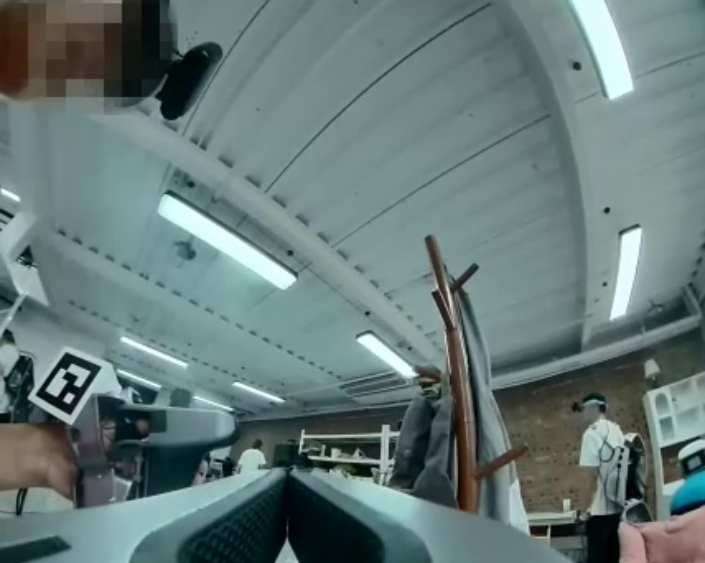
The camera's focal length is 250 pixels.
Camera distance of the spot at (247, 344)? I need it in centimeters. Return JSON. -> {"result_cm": 351}
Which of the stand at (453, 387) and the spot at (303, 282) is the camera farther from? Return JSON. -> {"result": "spot at (303, 282)"}
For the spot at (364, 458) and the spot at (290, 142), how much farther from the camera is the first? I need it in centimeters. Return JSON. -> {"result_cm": 207}
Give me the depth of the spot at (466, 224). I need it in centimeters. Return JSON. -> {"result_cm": 200}
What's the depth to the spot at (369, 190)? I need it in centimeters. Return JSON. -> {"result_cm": 183}
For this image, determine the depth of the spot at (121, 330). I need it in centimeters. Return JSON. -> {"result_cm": 327}
